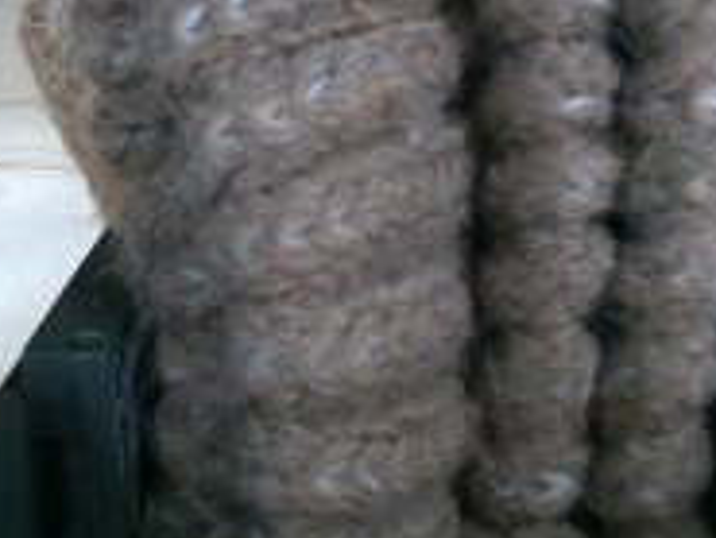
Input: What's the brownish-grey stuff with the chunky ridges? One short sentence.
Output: It's thick knitted material.
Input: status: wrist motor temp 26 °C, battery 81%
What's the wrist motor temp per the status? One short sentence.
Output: The wrist motor is at 26 °C.
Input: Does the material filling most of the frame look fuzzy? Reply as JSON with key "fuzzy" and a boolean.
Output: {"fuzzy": true}
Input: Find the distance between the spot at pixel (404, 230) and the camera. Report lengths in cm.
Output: 6.7 centimetres
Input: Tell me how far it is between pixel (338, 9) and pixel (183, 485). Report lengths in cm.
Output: 4.3 centimetres
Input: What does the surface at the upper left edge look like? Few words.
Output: pale, off-white surface
